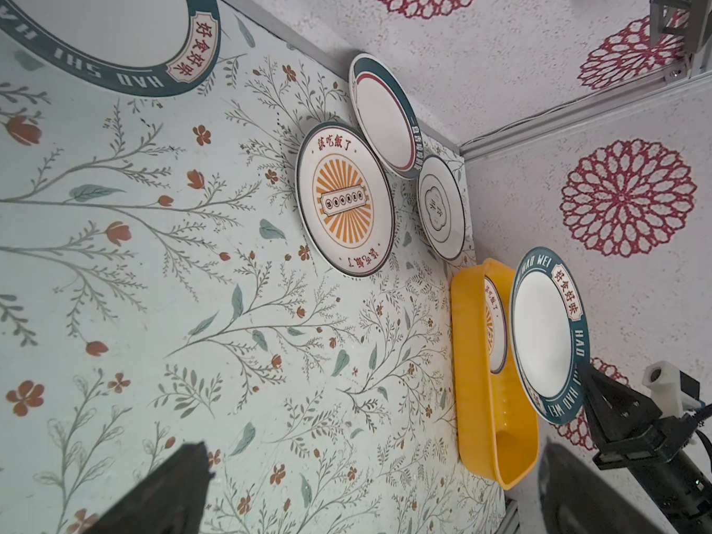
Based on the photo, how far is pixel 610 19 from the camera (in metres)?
0.475

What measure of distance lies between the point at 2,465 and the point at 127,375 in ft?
0.227

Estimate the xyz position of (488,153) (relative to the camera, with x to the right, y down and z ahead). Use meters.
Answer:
(0.314, -0.251, 0.813)

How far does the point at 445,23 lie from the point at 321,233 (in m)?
0.326

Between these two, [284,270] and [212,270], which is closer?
[212,270]

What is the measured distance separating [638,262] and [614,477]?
388 mm

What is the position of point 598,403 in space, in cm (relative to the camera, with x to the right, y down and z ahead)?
(27.7, 14.6, 38.9)

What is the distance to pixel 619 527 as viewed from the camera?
0.206ft

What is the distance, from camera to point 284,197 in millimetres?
378

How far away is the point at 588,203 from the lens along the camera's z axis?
685 mm

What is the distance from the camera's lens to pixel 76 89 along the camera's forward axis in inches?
9.89

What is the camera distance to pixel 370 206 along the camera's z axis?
1.582 feet

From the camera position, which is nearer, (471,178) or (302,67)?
(302,67)

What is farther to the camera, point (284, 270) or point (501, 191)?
point (501, 191)

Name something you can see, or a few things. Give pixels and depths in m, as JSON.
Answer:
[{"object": "yellow plastic bin", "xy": [471, 386], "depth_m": 0.578}, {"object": "sunburst plate", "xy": [344, 200], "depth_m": 0.442}, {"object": "line-motif plate", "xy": [439, 208], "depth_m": 0.640}, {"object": "teal-and-red-rimmed plate", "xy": [384, 115], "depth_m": 0.542}, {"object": "teal lettered plate", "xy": [547, 331], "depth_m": 0.405}]

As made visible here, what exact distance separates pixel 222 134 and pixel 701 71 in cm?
75.5

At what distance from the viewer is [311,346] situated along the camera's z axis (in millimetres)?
379

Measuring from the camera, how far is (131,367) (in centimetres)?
25.5
